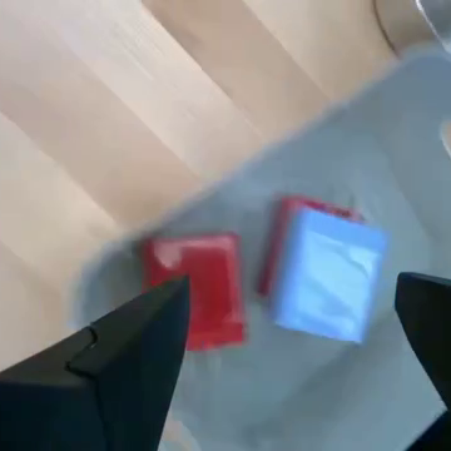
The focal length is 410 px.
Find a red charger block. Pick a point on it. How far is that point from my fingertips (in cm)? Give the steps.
Where the fingertips would meet: at (299, 292), depth ~ 10.9 cm
Red charger block: at (202, 257), depth ~ 19.4 cm
Ahead = object depth - fingertip depth = 19.4 - 10.9 = 8.5 cm
Right of the fingertips ~ -3.8 cm
Down from the fingertips ~ -0.2 cm
Total distance = sqrt(ahead**2 + right**2 + down**2) = sqrt(8.5**2 + (-3.8)**2 + (-0.2)**2) = 9.3 cm
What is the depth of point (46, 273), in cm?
20.6
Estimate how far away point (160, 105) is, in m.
0.22
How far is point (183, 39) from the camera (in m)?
0.23
